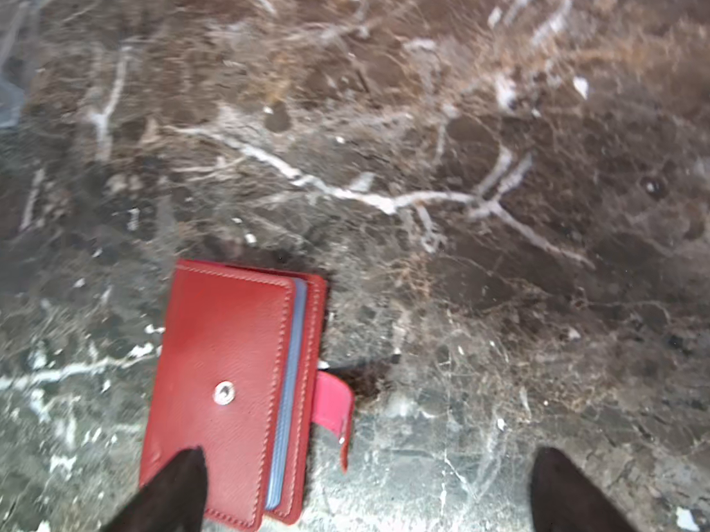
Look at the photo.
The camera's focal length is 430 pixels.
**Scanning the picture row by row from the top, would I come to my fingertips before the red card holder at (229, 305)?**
no

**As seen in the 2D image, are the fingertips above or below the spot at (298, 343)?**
below

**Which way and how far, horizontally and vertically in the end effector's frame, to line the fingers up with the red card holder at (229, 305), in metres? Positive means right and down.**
[-0.065, 0.037]

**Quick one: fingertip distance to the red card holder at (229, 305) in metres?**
0.127

